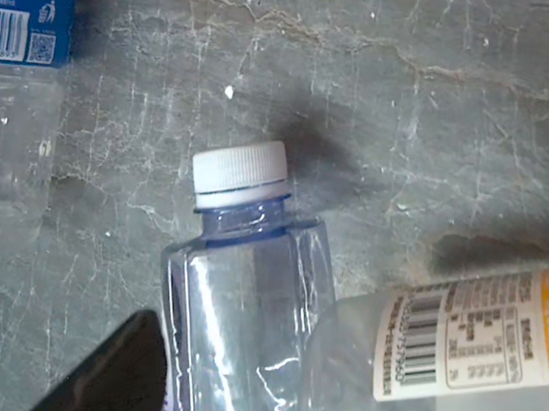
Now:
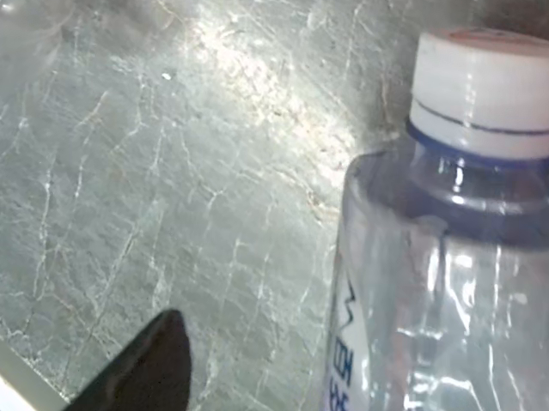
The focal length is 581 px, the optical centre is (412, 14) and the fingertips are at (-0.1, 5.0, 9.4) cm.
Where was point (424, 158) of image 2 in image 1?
[210, 222]
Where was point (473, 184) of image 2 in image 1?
[230, 225]
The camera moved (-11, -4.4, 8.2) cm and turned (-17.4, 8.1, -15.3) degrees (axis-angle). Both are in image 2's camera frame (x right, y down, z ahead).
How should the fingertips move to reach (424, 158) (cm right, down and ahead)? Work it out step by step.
Same point in image 1: (210, 222)
Lens distortion: small
With the camera's turn undone = (210, 222) rotated by (17.4, -8.1, 15.3) degrees = (99, -25)
Shift in x = 99 - 424 = -325 px
Pixels from centre = 99 - 412 = -313 px
Depth = (focal length * move right - pixels from centre * move ahead) / shift = (581 * (-11) - (-313) * 8.2) / (-325) = (-6391 - (-2566.6)) / (-325) = -3824.4 / (-325) = 11.8 cm
Right of the camera ≈ 0.2 cm
Down from the camera ≈ 2.7 cm
From the fingertips = (right, down, depth) - fingertips = (0.2, 2.7, 11.8) - (-0.1, 5.0, 9.4) = (0.3, -2.3, 2.4) cm
Would the fingertips close on that exact spot? no
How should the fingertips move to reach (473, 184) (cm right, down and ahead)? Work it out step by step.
Same point in image 1: (230, 225)
Lens distortion: small
With the camera's turn undone = (230, 225) rotated by (17.4, -8.1, 15.3) degrees = (120, -17)
Shift in x = 120 - 473 = -353 px
Pixels from centre = 120 - 412 = -292 px
Depth = (focal length * move right - pixels from centre * move ahead) / shift = (581 * (-11) - (-292) * 8.2) / (-353) = (-6391 - (-2394.4)) / (-353) = -3996.6 / (-353) = 11.3 cm
Right of the camera ≈ 1.2 cm
Down from the camera ≈ 3.1 cm
From the fingertips = (right, down, depth) - fingertips = (1.2, 3.1, 11.3) - (-0.1, 5.0, 9.4) = (1.3, -1.9, 1.9) cm
Would the fingertips close on that exact spot? no
